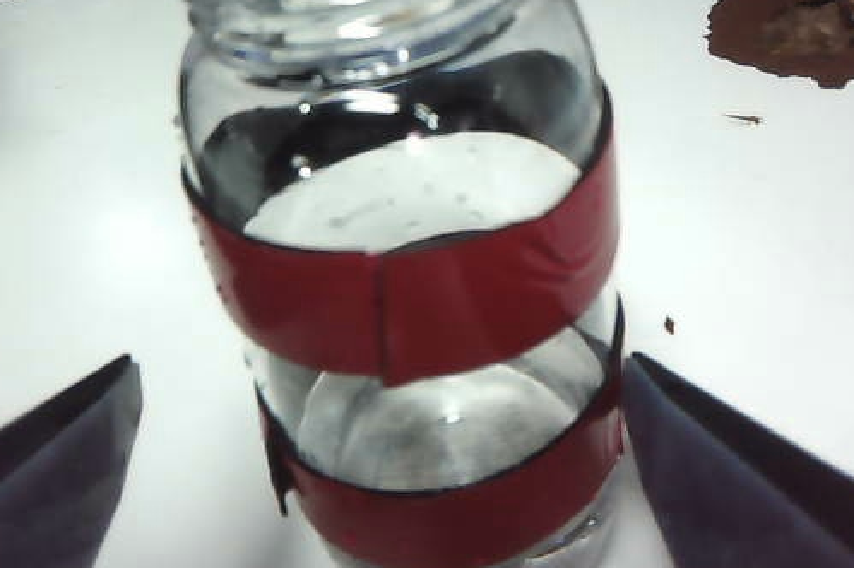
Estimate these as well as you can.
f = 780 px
If the robot grabbed at the view's centre and missed the brown stain at (825, 24), on which side of the brown stain at (825, 24) did that attempt land, left or right?
Answer:
Left
Does the brown stain at (825, 24) lie within pixel columns width / 2 to width?
Answer:
Yes
